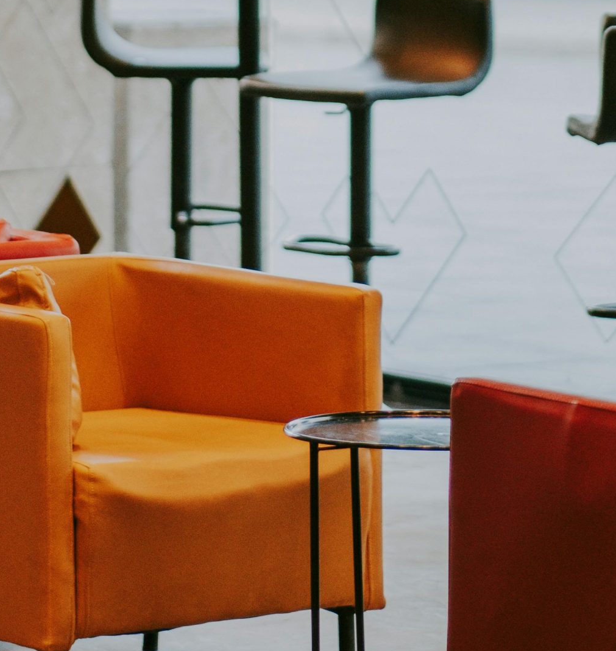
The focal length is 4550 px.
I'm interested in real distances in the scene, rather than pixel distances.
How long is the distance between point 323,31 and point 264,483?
6.27m

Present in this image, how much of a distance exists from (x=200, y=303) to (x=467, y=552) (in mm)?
2332

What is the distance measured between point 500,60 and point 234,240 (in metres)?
2.54

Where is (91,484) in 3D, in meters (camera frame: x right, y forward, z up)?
(-0.37, 7.79, -0.27)

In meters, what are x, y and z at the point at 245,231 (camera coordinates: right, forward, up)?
(-0.17, 12.29, 0.25)

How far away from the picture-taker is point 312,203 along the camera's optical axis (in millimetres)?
14443

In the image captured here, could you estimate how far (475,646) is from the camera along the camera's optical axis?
21.9 feet

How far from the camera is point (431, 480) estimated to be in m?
11.9

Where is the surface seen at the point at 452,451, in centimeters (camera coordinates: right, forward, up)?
(22, 679, -19)

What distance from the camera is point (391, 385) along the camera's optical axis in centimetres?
1387

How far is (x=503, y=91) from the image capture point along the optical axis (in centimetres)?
1310

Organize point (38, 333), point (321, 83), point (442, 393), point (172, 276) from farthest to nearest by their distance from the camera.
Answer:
point (442, 393) → point (321, 83) → point (172, 276) → point (38, 333)

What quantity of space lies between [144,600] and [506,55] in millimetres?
5386

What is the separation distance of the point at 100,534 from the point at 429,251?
5.83 m

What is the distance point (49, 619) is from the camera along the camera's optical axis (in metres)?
7.76

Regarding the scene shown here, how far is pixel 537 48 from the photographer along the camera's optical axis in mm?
12906

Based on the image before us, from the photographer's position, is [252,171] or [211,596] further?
[252,171]

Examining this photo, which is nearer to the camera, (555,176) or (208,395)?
(208,395)

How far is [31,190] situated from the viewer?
15.3 metres

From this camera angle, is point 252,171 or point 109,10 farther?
point 109,10

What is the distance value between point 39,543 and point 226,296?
120 cm

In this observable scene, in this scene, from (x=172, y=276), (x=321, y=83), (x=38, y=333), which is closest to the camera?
(x=38, y=333)

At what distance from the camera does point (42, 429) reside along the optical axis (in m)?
7.72
